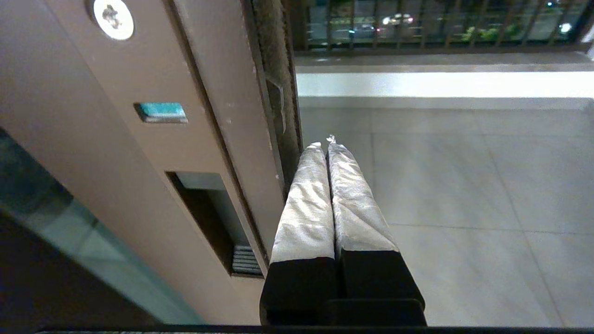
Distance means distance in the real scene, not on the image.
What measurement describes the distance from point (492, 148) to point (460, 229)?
59.1 centimetres

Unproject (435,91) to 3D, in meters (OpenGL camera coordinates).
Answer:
(0.810, 0.468, -1.763)

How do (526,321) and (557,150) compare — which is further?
(557,150)

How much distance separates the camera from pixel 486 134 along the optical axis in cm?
171.5

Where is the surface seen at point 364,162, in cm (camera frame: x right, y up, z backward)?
(36.0, 4.8, -164.4)

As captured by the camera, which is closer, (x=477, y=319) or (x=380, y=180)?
(x=477, y=319)

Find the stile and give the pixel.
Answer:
(138, 153)

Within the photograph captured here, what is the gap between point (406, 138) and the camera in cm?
174.3

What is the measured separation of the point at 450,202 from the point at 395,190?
0.258 metres

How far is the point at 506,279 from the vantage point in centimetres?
117.6

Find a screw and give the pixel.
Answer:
[112, 17]

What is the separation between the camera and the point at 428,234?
4.393 feet

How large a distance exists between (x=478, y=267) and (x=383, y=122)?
0.964 metres

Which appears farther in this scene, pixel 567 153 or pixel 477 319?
pixel 567 153

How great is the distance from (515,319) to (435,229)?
16.56 inches

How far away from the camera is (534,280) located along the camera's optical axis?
3.815 ft

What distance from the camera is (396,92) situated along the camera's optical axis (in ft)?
5.846

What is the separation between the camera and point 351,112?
1.921 meters

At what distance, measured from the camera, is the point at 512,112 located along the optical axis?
1794 mm
